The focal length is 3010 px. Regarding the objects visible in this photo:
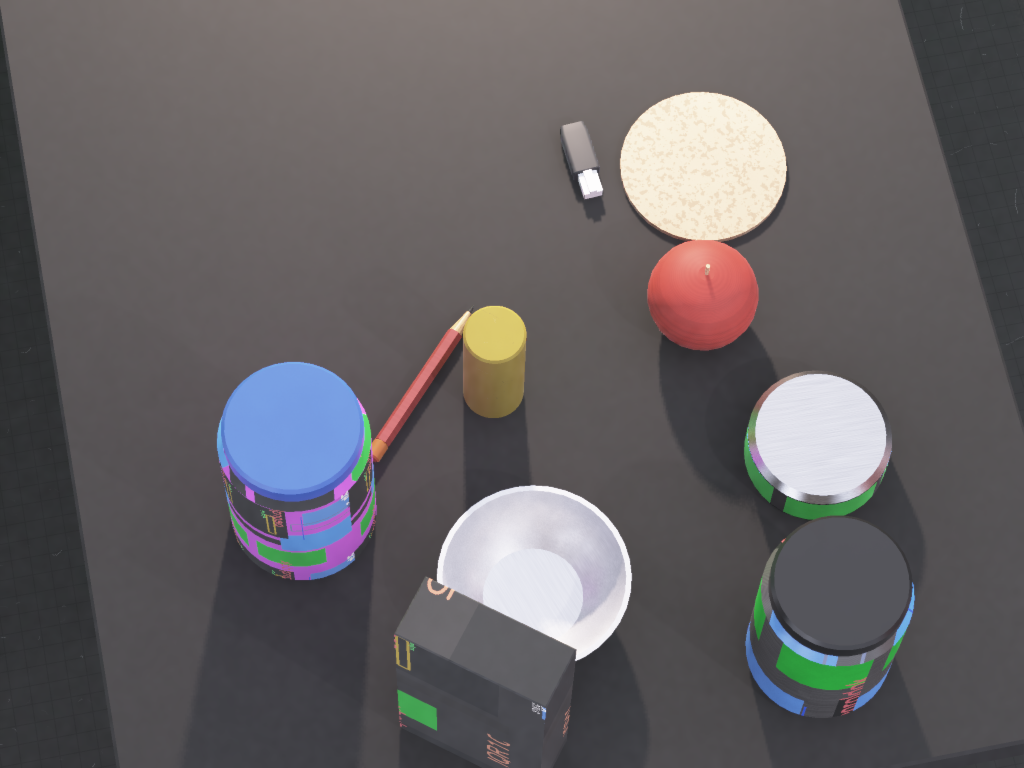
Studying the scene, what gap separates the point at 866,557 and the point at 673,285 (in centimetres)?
22.7

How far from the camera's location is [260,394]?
5.433 ft

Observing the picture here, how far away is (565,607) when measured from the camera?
1.753 metres

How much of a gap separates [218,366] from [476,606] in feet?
1.026

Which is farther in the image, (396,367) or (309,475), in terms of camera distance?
(396,367)

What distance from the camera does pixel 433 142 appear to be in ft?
6.153

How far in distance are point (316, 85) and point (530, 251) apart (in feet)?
0.579

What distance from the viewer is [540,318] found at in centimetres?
183.0

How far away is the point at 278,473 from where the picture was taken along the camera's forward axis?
163.8 cm

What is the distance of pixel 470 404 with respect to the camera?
1798 mm

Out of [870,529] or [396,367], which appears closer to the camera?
[870,529]

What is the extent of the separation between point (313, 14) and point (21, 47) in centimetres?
18.5

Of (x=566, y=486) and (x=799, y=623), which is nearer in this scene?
(x=799, y=623)

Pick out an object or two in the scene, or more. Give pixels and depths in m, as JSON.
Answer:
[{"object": "pencil", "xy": [418, 387], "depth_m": 1.801}, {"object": "plug", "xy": [581, 158], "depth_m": 1.859}]

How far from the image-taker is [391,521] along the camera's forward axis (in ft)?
5.830

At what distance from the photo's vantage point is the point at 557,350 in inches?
71.71

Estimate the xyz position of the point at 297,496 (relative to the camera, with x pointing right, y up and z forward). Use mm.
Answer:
(-117, -61, 1639)

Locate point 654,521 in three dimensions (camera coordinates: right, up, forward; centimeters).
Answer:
(8.4, -8.1, 177.9)
